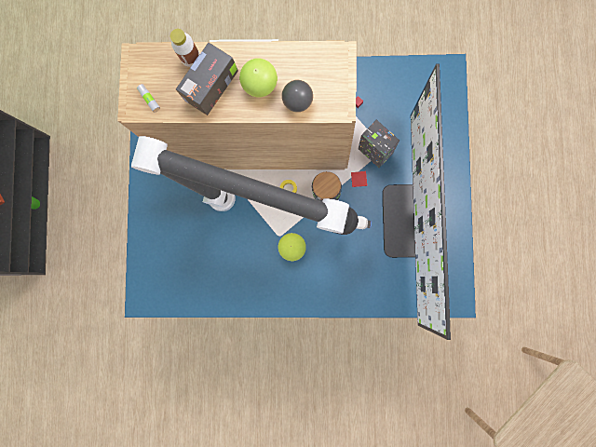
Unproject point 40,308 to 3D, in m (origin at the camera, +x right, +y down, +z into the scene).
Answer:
(-1.248, 0.413, 2.597)

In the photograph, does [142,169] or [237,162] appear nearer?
[142,169]

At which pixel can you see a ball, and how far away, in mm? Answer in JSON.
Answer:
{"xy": [297, 96], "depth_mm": 1094}

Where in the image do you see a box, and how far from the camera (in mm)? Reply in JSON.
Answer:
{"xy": [378, 143], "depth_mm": 1479}

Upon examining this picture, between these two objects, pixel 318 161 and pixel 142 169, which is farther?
pixel 318 161

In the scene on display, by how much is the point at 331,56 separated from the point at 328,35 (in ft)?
5.26

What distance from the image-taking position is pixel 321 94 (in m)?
1.16

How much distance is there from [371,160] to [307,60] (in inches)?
20.89

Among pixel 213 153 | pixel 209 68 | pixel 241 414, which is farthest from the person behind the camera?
pixel 241 414

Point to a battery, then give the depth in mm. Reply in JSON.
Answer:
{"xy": [148, 98], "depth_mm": 1160}

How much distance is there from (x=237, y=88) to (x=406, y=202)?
67.2 cm

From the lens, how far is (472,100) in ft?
8.49

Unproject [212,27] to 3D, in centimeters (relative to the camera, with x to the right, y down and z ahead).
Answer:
(-43.0, -98.8, 270.1)

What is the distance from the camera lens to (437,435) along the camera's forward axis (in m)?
2.43

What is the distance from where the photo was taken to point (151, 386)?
2.53 m

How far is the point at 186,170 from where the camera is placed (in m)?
1.13

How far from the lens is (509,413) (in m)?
2.43

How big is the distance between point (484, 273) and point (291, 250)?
1313 millimetres

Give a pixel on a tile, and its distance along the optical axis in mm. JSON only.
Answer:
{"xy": [358, 179], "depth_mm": 1628}

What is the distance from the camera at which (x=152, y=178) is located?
166.8 cm

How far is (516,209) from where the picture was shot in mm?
2522
